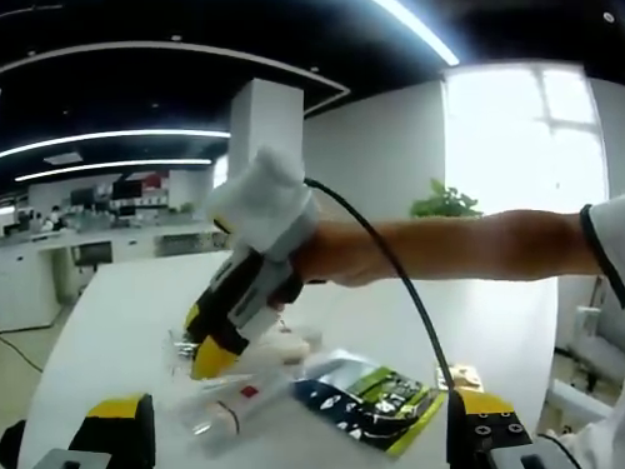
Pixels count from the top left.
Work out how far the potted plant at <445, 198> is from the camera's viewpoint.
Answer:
107.6 cm
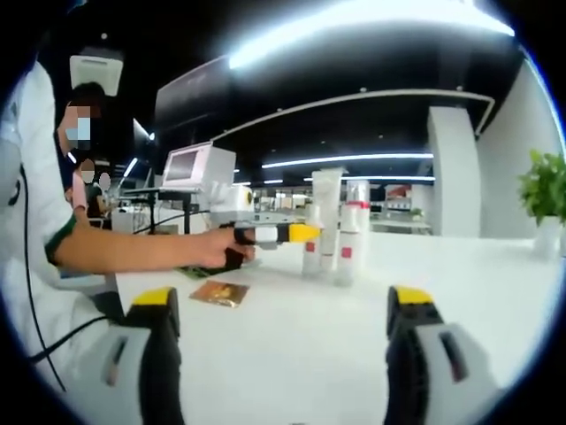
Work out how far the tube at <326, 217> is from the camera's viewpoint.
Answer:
32.3 cm
